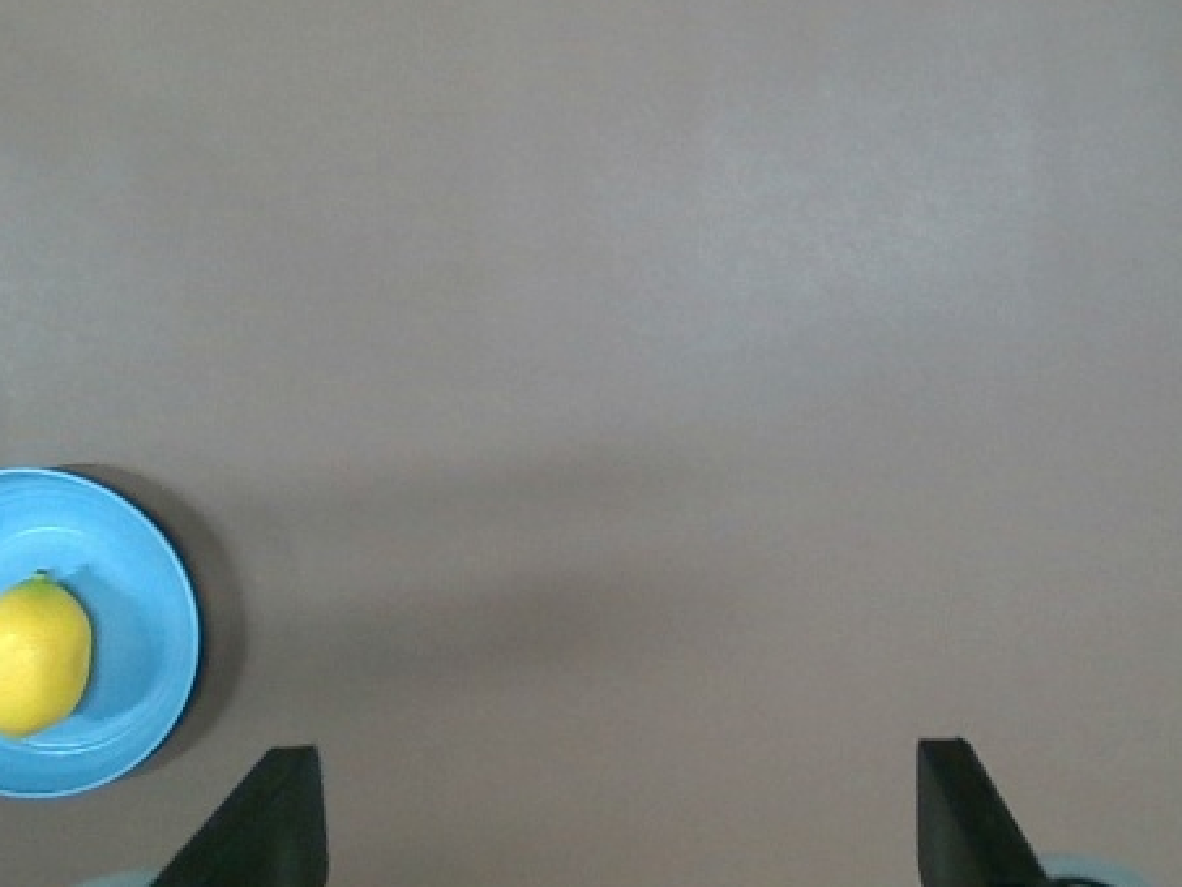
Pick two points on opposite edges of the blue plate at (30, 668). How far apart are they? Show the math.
True size ~ 19.7 cm
Opposite edges: (30, 470), (30, 796)
Apparent size = 796 - 470 = 326 px
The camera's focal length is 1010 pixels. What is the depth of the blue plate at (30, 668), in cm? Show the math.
Distance from the camera = focal length * true size / apparent size = 1010 * 19.7 / 326 = 61.0 cm
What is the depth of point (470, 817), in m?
0.625
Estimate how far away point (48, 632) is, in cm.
56.5
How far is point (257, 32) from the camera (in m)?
0.596
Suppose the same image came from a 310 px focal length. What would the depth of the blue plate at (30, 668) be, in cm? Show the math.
Distance from the camera = focal length * true size / apparent size = 310 * 19.7 / 326 = 18.7 cm
